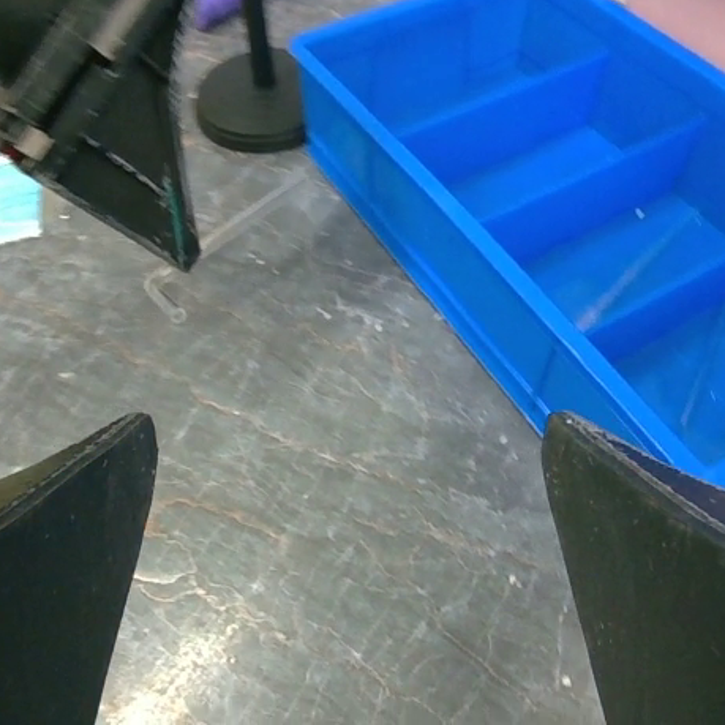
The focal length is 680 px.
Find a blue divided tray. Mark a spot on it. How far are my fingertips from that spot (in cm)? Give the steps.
Where the fingertips would meet: pixel (348, 425), depth ≈ 15.0 cm
Blue divided tray: pixel (463, 283), depth ≈ 36.2 cm
Forward = object depth - fingertip depth = 36.2 - 15.0 = 21.2 cm
Right of the fingertips ≈ 5.9 cm
Down from the fingertips ≈ -5.1 cm
Total distance = sqrt(forward^2 + right^2 + down^2) = sqrt(21.2^2 + 5.9^2 + (-5.1)^2) = 22.6 cm
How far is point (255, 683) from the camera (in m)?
0.293
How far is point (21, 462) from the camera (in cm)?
35.5
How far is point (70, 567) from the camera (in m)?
0.104
